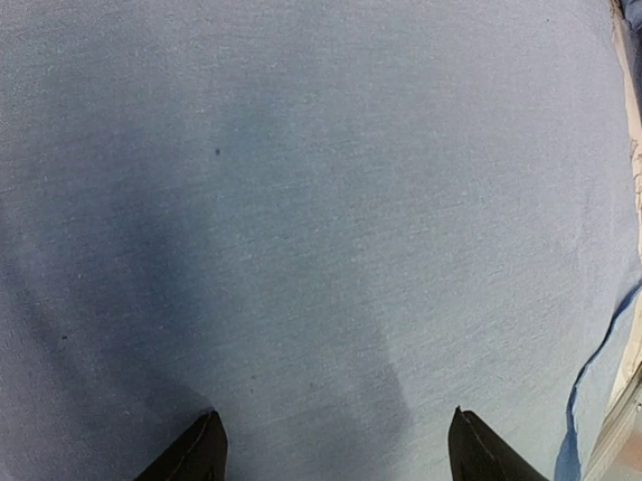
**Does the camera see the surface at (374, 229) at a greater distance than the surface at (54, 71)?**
Yes

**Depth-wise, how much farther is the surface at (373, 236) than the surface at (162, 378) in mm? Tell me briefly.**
Approximately 21 mm.

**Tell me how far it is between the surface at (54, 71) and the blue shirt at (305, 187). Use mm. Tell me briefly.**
roughly 72 mm

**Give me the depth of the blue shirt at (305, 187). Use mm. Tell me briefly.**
98 mm from the camera.

